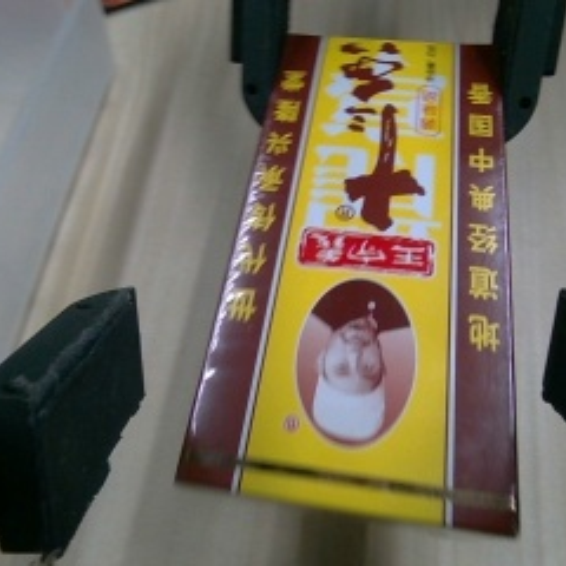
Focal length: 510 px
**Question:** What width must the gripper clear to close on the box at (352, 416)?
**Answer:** 0.059 m.

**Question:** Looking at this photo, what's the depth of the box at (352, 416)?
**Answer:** 0.096 m.

